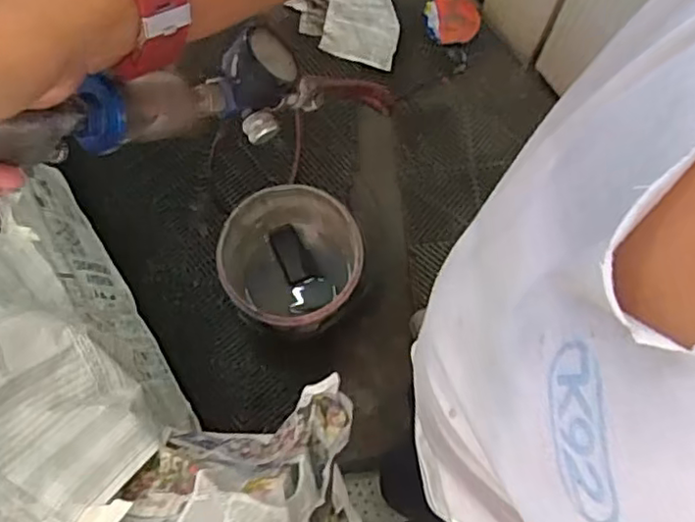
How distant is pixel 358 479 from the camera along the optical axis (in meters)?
1.468

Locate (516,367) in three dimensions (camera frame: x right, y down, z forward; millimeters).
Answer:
(93, 58, 351)

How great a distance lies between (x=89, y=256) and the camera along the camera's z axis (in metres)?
0.948

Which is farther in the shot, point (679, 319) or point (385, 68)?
point (385, 68)

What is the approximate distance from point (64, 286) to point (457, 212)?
104.9cm

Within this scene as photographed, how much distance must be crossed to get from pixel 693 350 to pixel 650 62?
141mm

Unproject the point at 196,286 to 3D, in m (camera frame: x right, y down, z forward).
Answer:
(-0.381, 0.063, 1.615)

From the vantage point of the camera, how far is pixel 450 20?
5.779 ft

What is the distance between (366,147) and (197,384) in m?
0.729

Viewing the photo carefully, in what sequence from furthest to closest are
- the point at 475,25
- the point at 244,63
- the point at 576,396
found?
the point at 475,25, the point at 244,63, the point at 576,396

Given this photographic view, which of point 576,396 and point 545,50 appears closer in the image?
point 576,396

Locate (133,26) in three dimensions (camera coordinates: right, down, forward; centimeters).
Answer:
(-8.3, -9.1, 24.9)

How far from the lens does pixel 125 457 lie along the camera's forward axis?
0.593 m

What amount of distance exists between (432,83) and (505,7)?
0.986 feet

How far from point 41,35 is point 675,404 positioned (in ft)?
0.873

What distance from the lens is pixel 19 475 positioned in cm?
54.4

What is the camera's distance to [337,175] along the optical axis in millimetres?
1644

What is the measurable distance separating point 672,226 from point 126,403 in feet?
1.834

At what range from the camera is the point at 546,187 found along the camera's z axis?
37.1cm

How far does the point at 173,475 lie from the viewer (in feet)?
1.928

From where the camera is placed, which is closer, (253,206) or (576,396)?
(576,396)

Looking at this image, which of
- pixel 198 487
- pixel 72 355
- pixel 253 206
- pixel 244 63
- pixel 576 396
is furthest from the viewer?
pixel 253 206

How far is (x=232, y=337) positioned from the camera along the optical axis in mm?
1508
